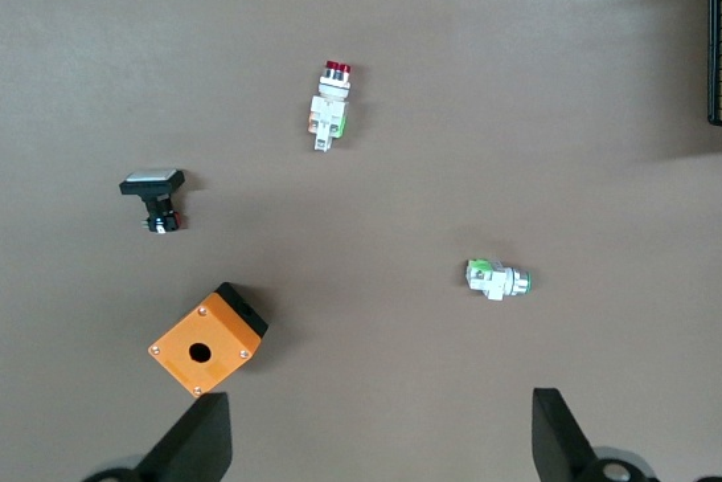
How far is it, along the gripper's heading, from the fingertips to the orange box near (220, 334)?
31.9 centimeters
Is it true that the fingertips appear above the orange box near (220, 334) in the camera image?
No
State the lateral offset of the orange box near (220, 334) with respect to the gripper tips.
Left by 17.9 centimeters
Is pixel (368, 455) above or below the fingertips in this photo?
Below
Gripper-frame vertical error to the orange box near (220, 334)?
Down by 8.7 centimeters
